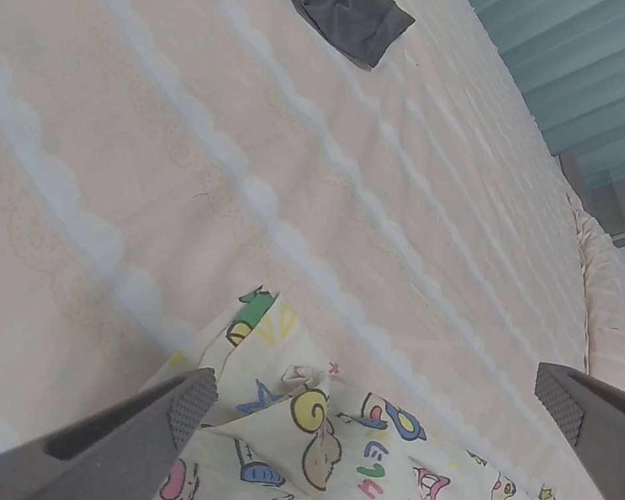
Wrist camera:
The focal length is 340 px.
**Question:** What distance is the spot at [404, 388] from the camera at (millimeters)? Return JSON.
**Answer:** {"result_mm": 218}

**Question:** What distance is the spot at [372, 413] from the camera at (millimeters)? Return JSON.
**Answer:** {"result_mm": 177}

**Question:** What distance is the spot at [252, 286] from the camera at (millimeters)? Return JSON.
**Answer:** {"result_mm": 168}

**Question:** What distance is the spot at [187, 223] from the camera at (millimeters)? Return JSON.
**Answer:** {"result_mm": 155}

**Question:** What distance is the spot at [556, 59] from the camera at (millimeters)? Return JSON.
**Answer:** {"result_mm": 1002}

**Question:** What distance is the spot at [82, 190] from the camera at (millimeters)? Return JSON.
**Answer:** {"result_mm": 128}

